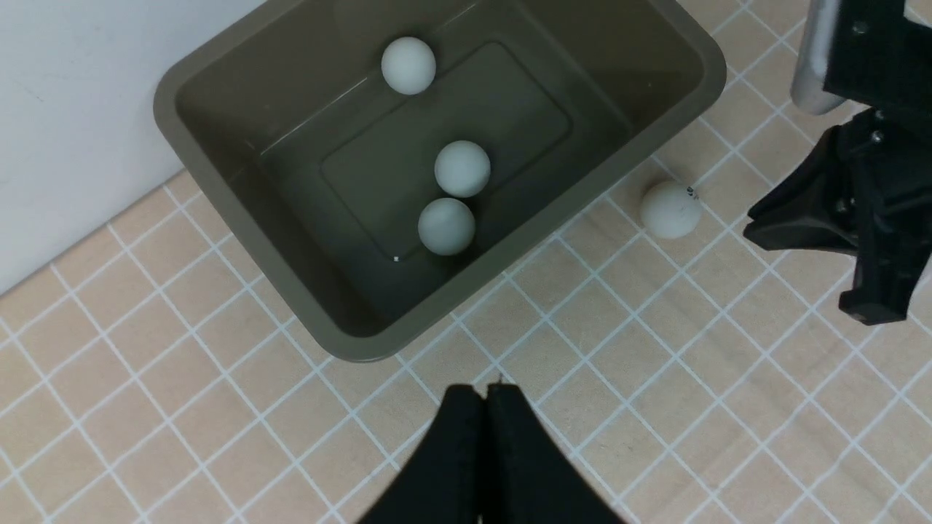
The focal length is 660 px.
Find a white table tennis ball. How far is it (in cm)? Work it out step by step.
Pixel: (409, 62)
Edge pixels: (408, 37), (408, 94)
Apparent size = 94 - 37 = 57 px
True size ≈ 3.9 cm
Depth = focal length × true size / apparent size = 660 × 3.9 / 57 = 45.2 cm
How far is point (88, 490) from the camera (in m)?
0.425
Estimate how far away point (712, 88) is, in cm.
39.8
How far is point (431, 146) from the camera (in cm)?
48.7
